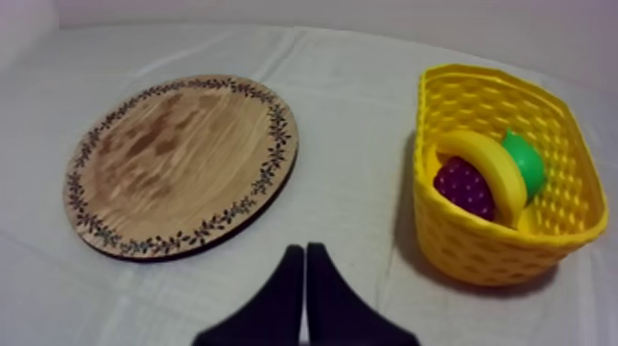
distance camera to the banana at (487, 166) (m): 0.311
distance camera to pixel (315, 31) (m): 0.610
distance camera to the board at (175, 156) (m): 0.400
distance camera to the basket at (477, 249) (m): 0.236
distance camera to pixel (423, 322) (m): 0.270
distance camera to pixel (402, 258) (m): 0.313
